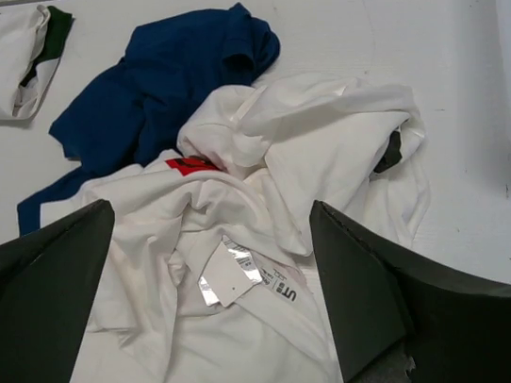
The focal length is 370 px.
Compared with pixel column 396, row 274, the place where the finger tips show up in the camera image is higher.
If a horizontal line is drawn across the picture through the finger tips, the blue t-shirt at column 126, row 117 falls above it.
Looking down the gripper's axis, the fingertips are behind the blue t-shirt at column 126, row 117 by 28 cm.
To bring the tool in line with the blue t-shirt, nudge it left.
